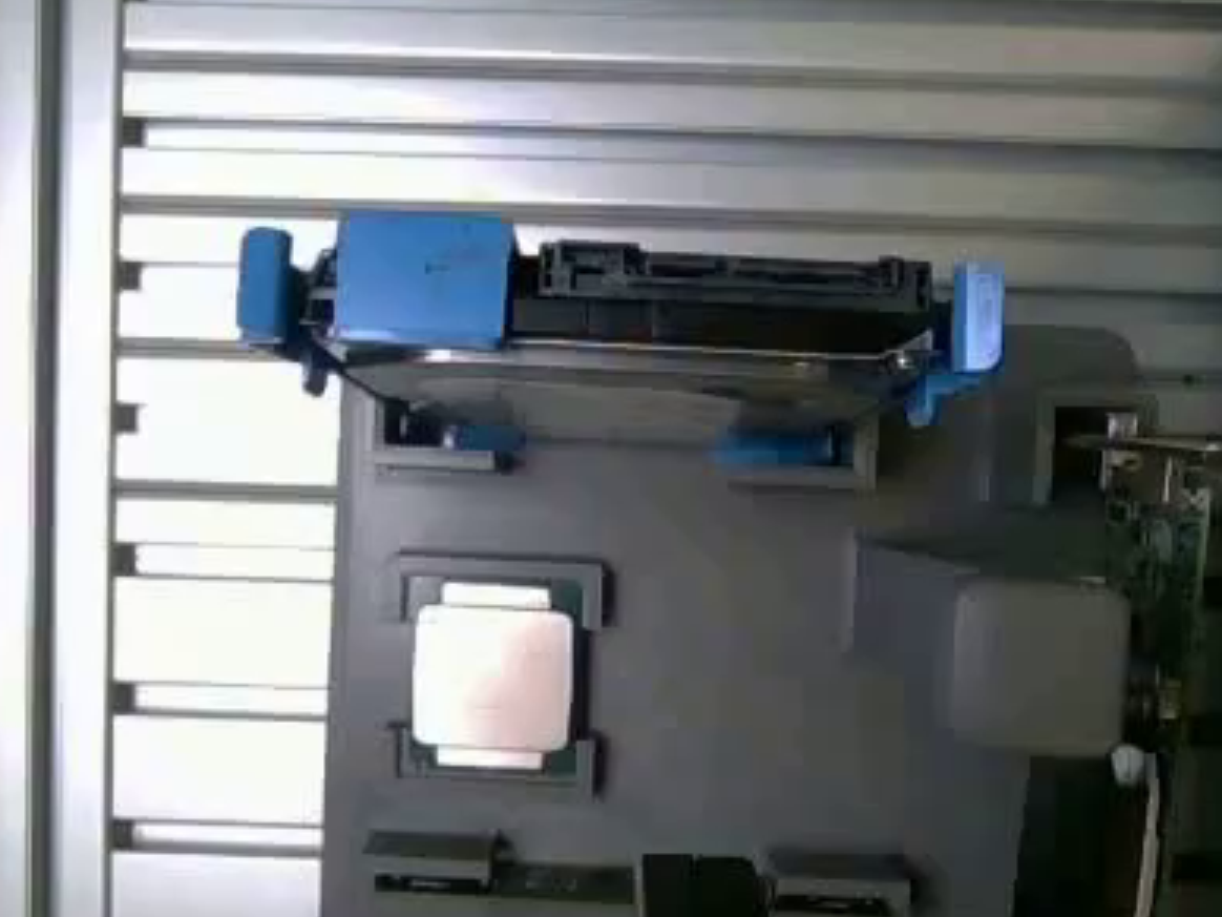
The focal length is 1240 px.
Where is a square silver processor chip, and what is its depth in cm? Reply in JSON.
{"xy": [492, 666], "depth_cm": 32.9}
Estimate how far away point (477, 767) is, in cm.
33.4
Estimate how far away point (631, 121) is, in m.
0.345
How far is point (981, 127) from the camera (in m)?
0.341
